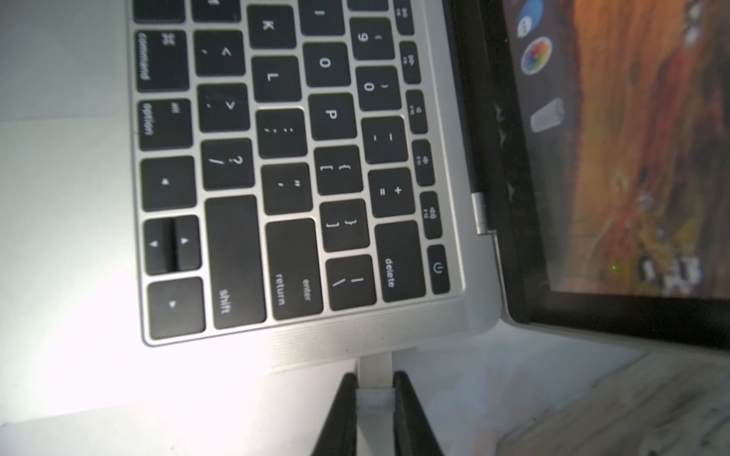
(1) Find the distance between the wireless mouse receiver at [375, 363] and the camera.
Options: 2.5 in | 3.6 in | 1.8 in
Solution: 3.6 in
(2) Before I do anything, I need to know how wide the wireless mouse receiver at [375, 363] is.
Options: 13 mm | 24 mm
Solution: 13 mm
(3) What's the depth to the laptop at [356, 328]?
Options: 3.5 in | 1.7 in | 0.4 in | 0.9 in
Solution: 3.5 in
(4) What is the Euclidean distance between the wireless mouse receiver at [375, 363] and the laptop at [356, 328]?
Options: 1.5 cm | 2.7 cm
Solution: 1.5 cm
